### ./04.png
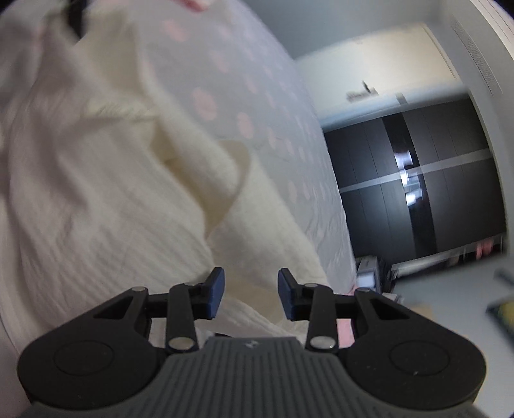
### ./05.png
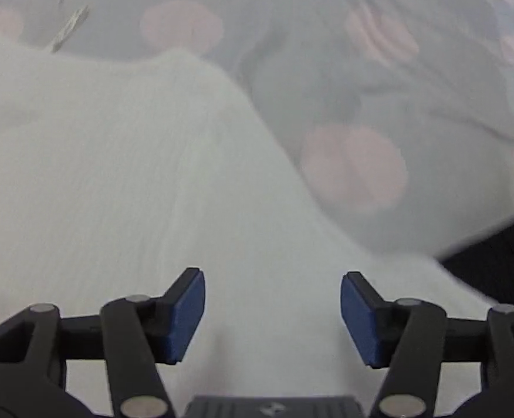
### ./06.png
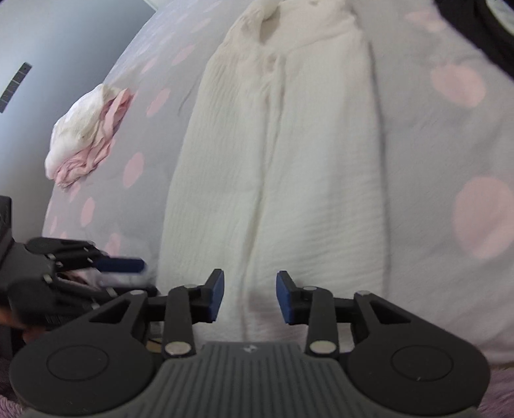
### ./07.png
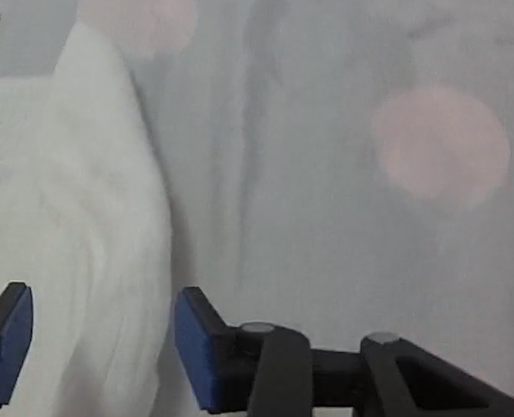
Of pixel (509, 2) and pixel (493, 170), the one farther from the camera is pixel (509, 2).
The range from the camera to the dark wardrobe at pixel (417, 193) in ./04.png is 2.0 m.
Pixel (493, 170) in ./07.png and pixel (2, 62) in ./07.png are 0.3 m apart.
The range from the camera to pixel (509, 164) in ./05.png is 0.3 m.
